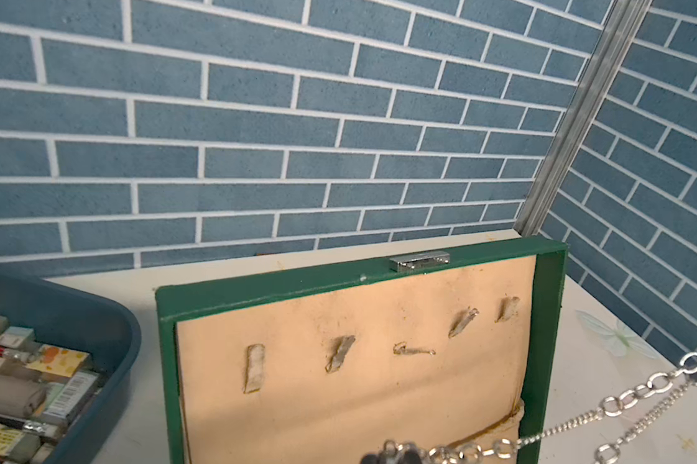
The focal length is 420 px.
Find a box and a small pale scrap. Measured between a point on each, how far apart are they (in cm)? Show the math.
Box: pixel (265, 450), depth ≈ 18.0 cm
Small pale scrap: pixel (252, 386), depth ≈ 17.0 cm
Offset in the image plane ≈ 3.0 cm
Depth offset = 18.0 - 17.0 = 1.0 cm
Total distance = sqrt(offset in the image plane^2 + depth offset^2) = sqrt(3.0^2 + 1.0^2) = 3.2 cm
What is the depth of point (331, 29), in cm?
42.8
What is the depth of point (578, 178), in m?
0.71
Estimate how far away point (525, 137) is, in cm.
67.9
